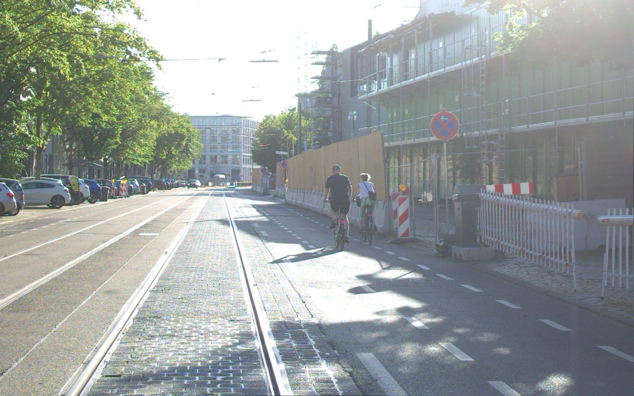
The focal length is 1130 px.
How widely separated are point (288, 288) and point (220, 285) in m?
1.09

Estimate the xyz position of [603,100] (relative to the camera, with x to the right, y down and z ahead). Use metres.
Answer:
(9.23, -2.98, 36.17)

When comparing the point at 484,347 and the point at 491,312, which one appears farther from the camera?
the point at 491,312

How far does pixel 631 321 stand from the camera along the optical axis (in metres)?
12.8

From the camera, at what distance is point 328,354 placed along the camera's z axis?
994 cm

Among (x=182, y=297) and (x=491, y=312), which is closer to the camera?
(x=491, y=312)

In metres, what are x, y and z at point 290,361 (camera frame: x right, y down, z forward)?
(-0.21, 1.43, 9.71)

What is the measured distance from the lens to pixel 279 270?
18797 millimetres

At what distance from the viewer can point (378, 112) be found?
224ft

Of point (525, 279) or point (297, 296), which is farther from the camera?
point (525, 279)

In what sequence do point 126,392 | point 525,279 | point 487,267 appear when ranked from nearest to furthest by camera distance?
point 126,392 < point 525,279 < point 487,267

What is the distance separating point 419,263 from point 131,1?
24.3 meters

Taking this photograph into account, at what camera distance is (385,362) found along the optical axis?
950 centimetres

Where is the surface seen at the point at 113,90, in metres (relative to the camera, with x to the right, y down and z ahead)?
(-11.94, -6.11, 67.09)

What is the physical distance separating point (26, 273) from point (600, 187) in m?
13.7

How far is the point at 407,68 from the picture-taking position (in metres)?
60.4

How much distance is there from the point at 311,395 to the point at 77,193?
53948mm

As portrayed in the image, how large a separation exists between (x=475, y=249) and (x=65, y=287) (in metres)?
8.79

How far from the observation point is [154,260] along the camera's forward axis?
2087 centimetres

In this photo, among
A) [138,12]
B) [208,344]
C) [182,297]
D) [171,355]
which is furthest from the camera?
[138,12]

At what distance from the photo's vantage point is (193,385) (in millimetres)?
8379

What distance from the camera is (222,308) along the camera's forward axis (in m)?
13.3

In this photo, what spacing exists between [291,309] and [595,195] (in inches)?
560
